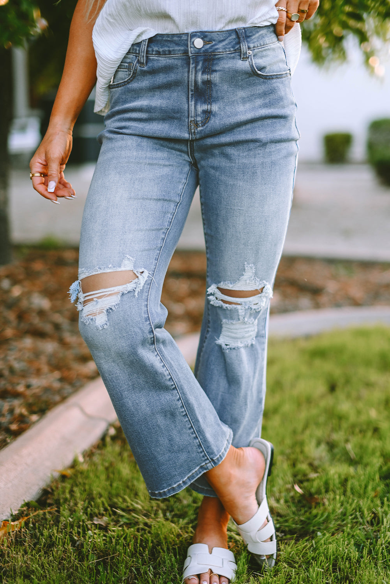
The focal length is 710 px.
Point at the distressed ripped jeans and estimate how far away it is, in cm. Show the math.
Pixel: (144, 226)
Endpoints: (165, 496), (207, 33)
Apparent span = sqrt((207 - 165)**2 + (496 - 33)**2) = 465 px
Real span ~ 85.9 cm
Distance from the camera = focal length * real span / apparent span = 710 * 85.9 / 465 = 131.2 cm
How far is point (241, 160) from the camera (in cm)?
131.7
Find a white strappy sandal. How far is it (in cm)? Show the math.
Pixel: (261, 515)
Endpoints: (260, 564), (262, 439)
Apparent span = sqrt((262 - 260)**2 + (564 - 439)**2) = 125 px
Real span ~ 24.6 cm
Distance from the camera = focal length * real span / apparent span = 710 * 24.6 / 125 = 139.7 cm
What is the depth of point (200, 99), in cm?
129.4
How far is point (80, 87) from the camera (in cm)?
139.9
